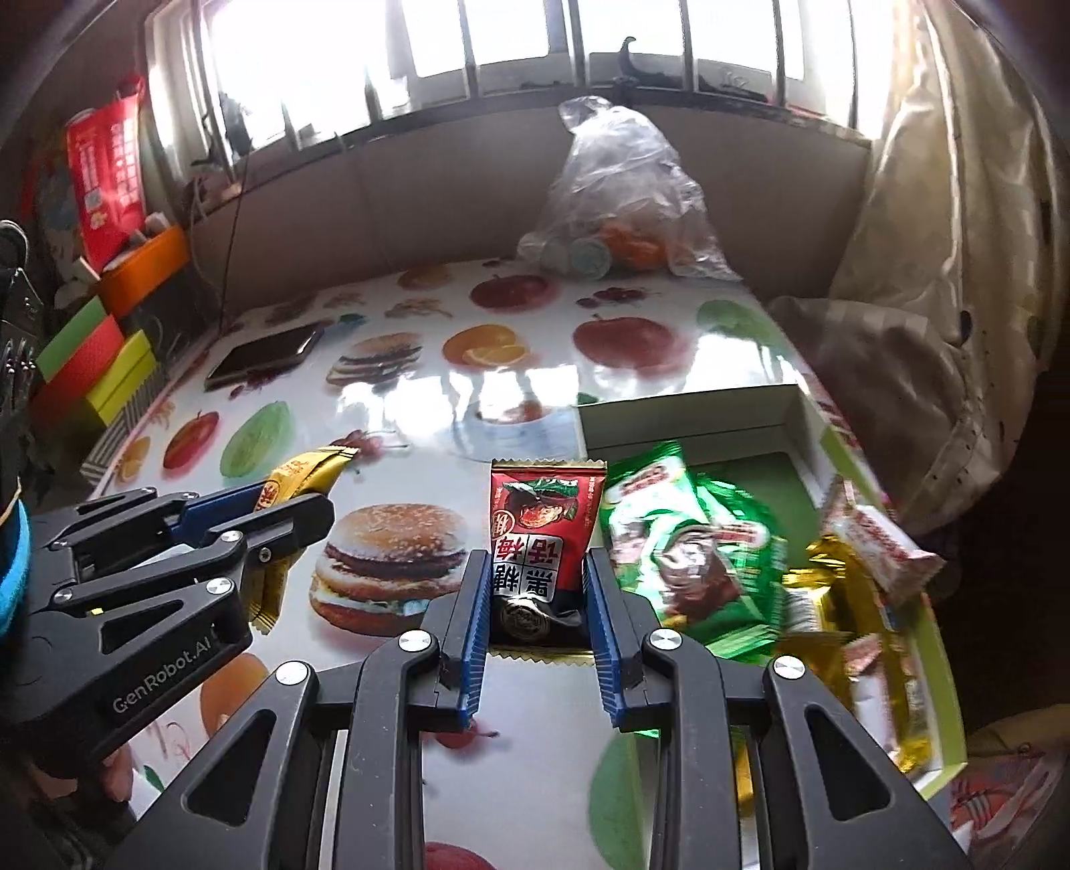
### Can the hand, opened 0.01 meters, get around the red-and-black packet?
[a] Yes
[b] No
b

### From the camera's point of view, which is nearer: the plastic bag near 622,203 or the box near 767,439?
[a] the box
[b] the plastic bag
a

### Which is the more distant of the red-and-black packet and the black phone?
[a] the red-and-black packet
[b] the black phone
b

